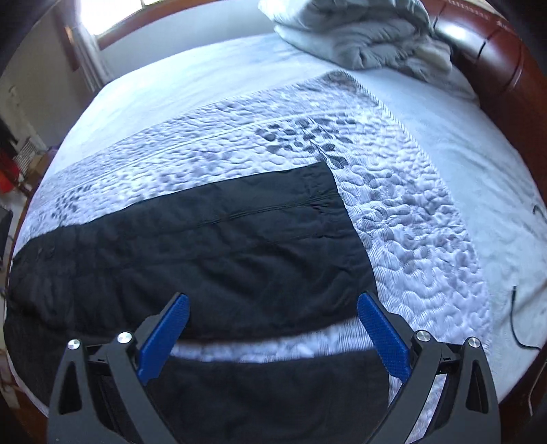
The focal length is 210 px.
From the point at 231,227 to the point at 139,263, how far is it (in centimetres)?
13.2

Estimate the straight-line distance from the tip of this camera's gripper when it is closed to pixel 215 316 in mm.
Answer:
105

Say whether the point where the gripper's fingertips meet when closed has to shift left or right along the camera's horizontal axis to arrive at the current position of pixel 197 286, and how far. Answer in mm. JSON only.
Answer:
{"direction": "left", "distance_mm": 84}

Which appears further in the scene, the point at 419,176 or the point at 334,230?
the point at 419,176

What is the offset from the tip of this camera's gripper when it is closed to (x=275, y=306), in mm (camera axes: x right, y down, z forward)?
(1, 37, 70)

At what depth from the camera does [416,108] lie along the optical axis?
361 millimetres

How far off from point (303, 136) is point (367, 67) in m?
0.466

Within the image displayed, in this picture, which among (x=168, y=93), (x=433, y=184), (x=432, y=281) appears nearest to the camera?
(x=432, y=281)

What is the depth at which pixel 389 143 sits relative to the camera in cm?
30.5

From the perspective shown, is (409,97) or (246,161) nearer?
(246,161)

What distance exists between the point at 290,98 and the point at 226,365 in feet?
1.649

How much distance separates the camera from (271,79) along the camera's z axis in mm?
471

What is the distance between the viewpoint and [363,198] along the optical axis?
10.24 inches

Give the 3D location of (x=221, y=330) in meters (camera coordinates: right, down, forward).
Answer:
(-0.053, 0.101, 0.194)

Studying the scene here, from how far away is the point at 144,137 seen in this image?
1.388 ft

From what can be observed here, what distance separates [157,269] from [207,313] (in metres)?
0.084

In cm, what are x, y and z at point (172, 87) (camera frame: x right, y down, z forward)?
(-36.5, -52.4, 55.9)

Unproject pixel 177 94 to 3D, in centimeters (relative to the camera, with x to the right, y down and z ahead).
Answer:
(-31.0, -45.0, 52.0)

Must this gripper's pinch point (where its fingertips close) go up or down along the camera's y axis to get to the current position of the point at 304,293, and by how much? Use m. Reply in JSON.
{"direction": "down", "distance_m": 0.024}

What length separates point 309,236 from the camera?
0.726 ft

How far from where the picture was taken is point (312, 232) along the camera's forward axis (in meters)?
0.223

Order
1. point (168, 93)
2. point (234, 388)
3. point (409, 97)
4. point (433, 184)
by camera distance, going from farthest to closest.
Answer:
point (168, 93), point (409, 97), point (433, 184), point (234, 388)

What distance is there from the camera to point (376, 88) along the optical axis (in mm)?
408

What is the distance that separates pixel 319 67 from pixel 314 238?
23.76 inches

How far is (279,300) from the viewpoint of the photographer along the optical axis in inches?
7.90

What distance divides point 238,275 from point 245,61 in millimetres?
776
